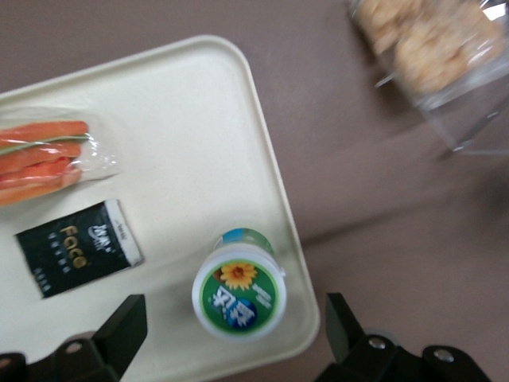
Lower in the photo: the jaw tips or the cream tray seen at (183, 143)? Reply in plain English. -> The jaw tips are lower in the photo.
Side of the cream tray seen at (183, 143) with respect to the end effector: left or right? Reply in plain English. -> Should be left.
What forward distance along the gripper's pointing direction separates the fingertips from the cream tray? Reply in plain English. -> Still 10.6 cm.
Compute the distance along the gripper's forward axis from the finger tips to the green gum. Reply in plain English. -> Still 1.8 cm.
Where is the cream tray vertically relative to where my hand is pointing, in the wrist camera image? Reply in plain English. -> Estimate: 7.9 cm up.
